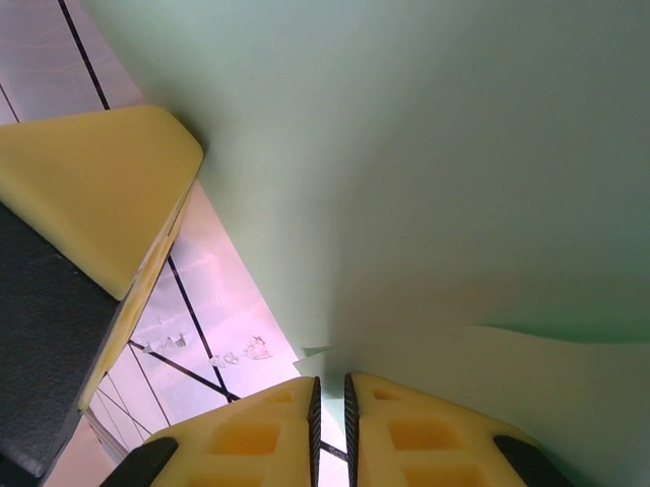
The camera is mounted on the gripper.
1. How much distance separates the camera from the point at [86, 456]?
It's about 595 millimeters away.
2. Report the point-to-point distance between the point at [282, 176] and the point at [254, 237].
About 22 millimeters, straight-line.
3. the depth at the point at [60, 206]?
Somewhere near 63 millimeters.
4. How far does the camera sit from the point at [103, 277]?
The depth is 65 millimeters.
